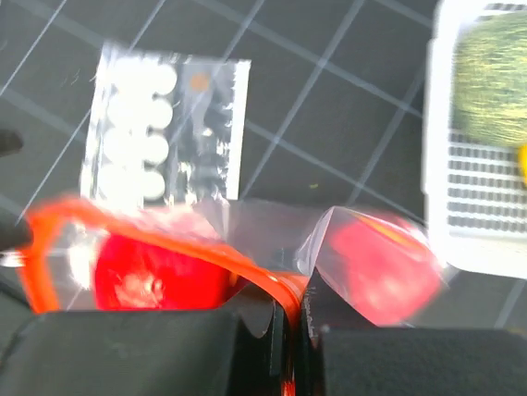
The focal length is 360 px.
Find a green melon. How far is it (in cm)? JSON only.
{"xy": [519, 62], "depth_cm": 28.9}
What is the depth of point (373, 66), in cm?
42.5
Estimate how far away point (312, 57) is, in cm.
42.6
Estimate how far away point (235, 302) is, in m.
0.09
